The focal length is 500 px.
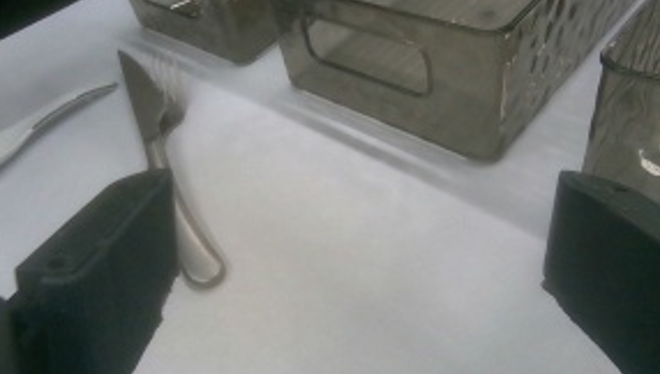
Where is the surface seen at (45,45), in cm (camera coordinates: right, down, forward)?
(-26.0, -13.0, 44.2)

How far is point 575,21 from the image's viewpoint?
0.840 ft

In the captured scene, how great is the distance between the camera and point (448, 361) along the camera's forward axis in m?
0.19

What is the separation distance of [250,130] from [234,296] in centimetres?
11.7

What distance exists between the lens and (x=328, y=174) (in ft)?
0.89

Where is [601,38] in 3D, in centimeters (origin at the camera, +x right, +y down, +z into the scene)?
(16.4, -9.0, 30.2)

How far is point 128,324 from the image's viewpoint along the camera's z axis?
0.07 meters

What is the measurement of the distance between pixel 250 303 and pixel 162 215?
0.14 meters

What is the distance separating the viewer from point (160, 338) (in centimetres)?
21.9

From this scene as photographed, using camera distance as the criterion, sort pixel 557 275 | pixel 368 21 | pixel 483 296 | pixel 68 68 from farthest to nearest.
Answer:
pixel 68 68 → pixel 368 21 → pixel 483 296 → pixel 557 275

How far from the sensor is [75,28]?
0.46 m

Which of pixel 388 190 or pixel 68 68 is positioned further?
pixel 68 68

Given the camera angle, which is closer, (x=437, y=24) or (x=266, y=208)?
(x=437, y=24)

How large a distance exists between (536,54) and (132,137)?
24.6 cm

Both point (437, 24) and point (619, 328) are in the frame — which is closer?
point (619, 328)

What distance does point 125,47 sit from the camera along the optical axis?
1.358 ft

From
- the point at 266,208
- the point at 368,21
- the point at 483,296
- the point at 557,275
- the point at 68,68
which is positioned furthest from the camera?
the point at 68,68

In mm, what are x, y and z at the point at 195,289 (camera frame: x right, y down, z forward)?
(-63, 47, 233)

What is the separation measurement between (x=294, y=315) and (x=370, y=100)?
12.8 centimetres

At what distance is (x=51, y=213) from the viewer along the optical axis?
0.942 feet

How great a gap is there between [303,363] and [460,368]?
5.9 cm

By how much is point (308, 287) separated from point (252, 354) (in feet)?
0.12

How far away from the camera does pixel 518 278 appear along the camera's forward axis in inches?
8.26
